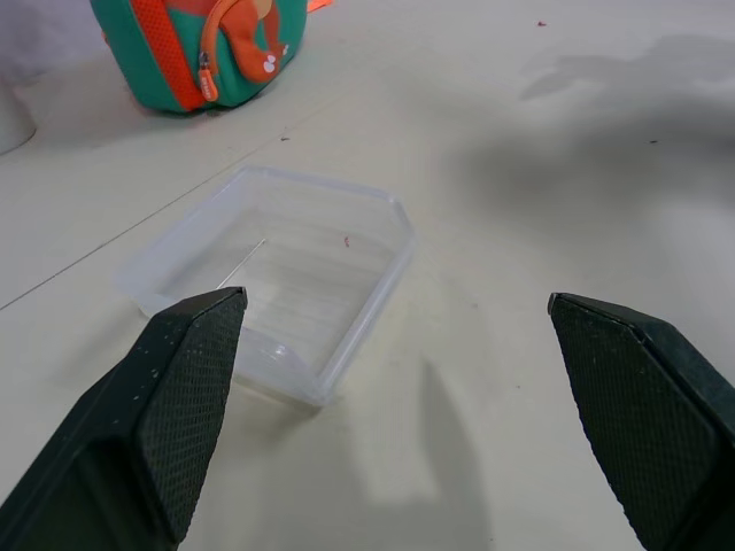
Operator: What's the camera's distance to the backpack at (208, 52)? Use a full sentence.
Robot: The camera's distance to the backpack at (208, 52) comes out to 36 cm.
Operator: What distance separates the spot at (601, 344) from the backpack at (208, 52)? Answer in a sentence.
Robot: The real-world distance between the spot at (601, 344) and the backpack at (208, 52) is approximately 38 cm.
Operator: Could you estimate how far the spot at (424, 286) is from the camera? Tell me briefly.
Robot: The depth of the spot at (424, 286) is 22 cm.
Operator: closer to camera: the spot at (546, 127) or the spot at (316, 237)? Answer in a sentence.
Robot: Of the spot at (316, 237) and the spot at (546, 127), the one nearer the lens is the spot at (316, 237).
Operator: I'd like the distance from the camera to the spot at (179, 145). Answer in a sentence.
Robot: The distance between the lens and the spot at (179, 145) is 37 cm.
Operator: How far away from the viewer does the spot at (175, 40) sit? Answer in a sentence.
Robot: The spot at (175, 40) has a depth from the camera of 35 cm.
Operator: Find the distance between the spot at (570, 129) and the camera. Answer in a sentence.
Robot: The estimated depth of the spot at (570, 129) from the camera is 32 cm.
